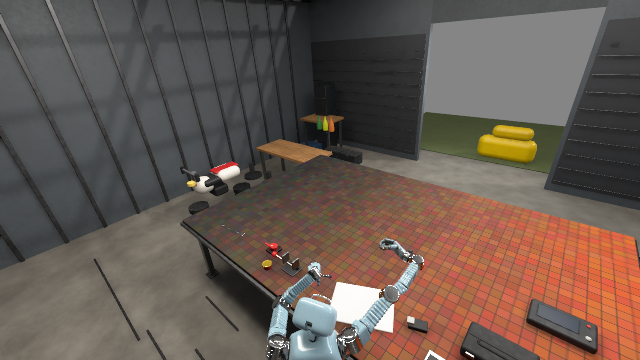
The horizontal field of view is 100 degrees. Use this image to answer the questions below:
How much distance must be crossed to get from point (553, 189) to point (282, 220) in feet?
16.90

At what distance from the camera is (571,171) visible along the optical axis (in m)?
4.80

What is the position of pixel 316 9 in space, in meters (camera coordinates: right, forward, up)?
(-0.090, 6.992, 4.374)

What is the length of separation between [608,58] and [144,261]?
750.6cm

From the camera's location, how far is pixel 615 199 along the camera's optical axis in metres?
4.56

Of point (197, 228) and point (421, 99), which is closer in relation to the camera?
point (197, 228)

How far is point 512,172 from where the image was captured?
5.86m

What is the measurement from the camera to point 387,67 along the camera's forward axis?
20.696 ft

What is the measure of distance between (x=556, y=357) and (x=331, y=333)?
155.3cm

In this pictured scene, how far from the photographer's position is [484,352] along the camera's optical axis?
166.6cm

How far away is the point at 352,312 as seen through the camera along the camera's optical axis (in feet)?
6.72

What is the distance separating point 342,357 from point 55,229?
5.43m

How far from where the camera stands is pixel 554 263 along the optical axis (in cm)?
237.4

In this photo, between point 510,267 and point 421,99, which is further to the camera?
point 421,99

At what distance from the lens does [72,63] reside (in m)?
4.08

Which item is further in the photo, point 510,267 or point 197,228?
point 197,228

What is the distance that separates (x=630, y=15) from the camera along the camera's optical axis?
3754 mm

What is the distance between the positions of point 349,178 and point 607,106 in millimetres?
4156

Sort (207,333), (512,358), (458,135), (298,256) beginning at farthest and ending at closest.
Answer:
1. (458,135)
2. (207,333)
3. (298,256)
4. (512,358)

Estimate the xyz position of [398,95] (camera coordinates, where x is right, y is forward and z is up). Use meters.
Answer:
(1.831, 6.356, 1.971)

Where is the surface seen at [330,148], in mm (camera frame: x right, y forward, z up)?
(244, 6340, 733)

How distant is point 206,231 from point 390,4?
18.921ft

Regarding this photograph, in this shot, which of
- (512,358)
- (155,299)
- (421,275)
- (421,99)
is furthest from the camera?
(421,99)
